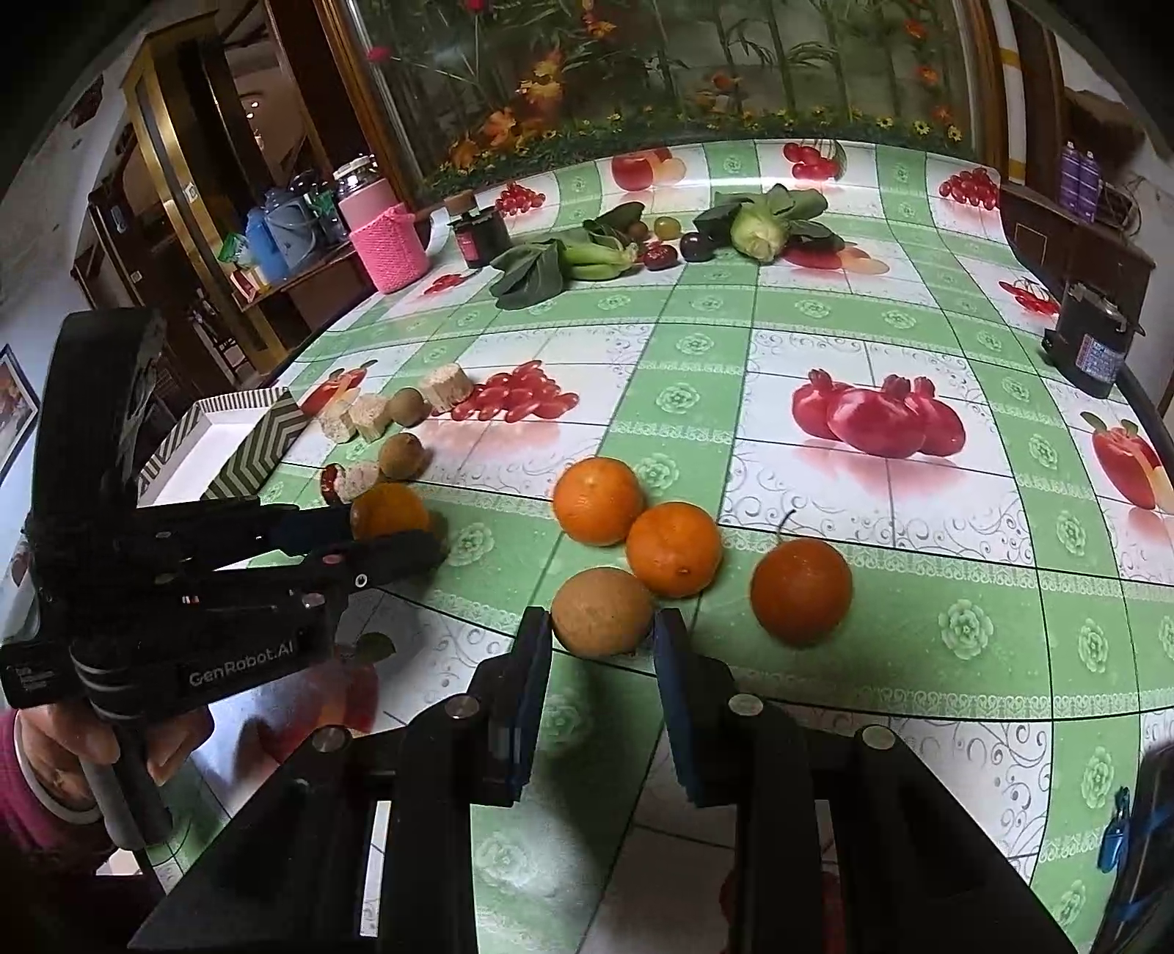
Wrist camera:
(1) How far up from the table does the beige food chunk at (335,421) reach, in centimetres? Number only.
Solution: 2.0
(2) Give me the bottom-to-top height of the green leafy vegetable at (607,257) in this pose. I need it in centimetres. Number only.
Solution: 2.8
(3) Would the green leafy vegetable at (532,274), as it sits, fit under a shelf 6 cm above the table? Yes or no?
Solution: yes
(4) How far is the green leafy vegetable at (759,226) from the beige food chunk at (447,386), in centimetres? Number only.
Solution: 25.7
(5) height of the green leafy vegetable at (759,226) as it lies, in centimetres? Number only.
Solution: 4.1
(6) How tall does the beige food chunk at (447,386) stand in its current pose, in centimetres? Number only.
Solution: 1.8
